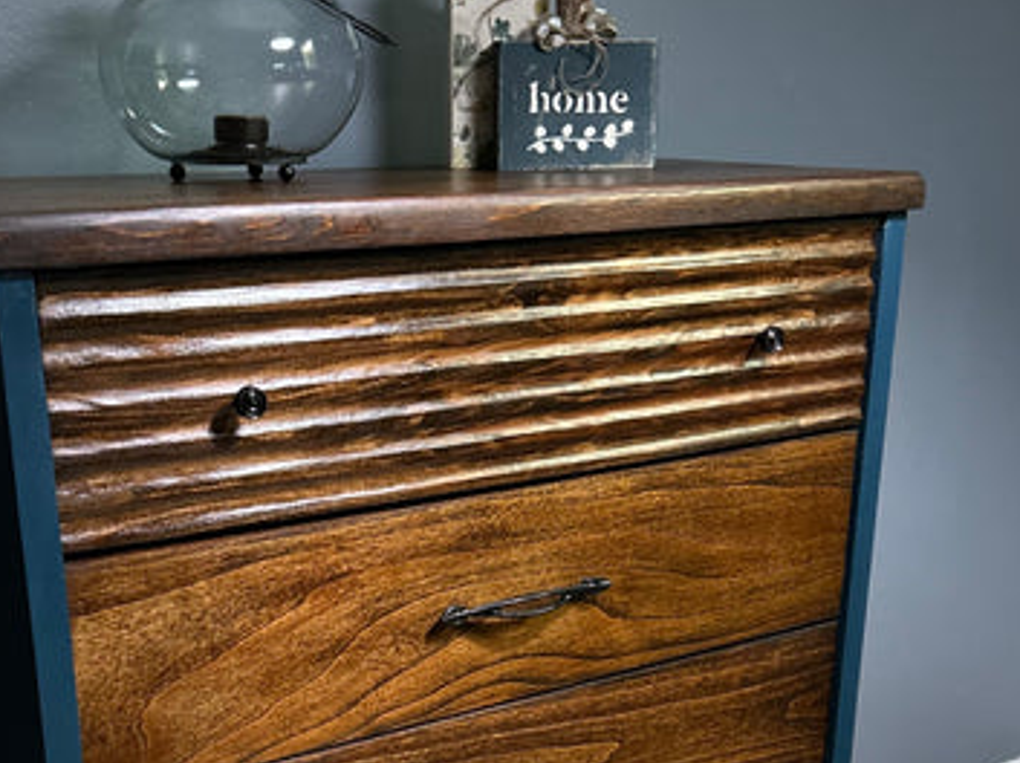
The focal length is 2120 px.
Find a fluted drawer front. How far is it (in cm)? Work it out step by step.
Position in the image: (437, 371)
Endpoints: (56, 417), (865, 319)
Apparent size = √((865 − 56)² + (417 − 319)²) = 815 px
Real size ≈ 65.1 cm
Depth = focal length × real size ÷ apparent size = 2120 × 65.1 ÷ 815 = 169.3 cm
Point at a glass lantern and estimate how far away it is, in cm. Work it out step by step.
Position in the image: (232, 59)
Endpoints: (108, 30), (359, 91)
Apparent size = √((359 − 108)² + (91 − 30)²) = 258 px
Real size ≈ 22.3 cm
Depth = focal length × real size ÷ apparent size = 2120 × 22.3 ÷ 258 = 183.2 cm
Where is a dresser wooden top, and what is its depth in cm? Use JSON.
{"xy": [333, 212], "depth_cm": 158.4}
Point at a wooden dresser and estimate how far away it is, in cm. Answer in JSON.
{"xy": [359, 651], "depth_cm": 172.5}
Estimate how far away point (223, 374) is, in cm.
159.3
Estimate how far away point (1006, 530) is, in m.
2.947
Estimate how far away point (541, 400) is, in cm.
176.9
